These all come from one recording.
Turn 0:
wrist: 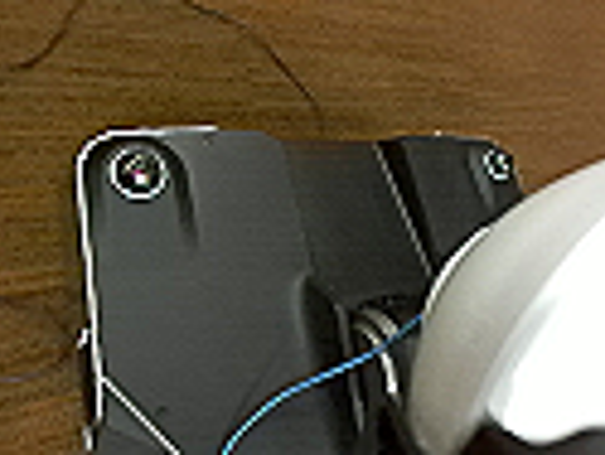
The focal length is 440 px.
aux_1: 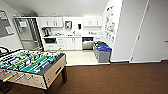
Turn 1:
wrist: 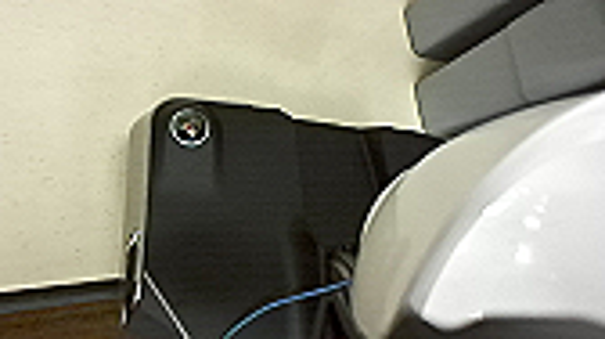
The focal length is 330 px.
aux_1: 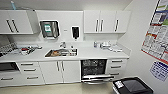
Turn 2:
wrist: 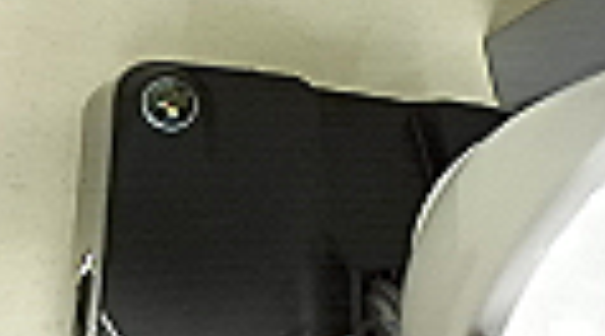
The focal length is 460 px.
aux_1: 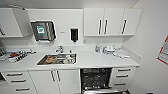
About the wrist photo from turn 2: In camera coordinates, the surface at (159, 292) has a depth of 42.0 centimetres.
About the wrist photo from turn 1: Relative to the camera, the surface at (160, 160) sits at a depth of 43.7 centimetres.
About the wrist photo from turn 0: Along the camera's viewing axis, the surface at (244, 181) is 51.5 centimetres out.
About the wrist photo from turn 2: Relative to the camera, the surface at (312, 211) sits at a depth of 48.9 centimetres.
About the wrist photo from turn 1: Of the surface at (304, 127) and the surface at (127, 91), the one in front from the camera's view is the surface at (304, 127).
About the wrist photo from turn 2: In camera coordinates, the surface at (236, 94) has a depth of 50.1 centimetres.
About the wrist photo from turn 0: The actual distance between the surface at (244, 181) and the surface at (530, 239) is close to 40.8 centimetres.
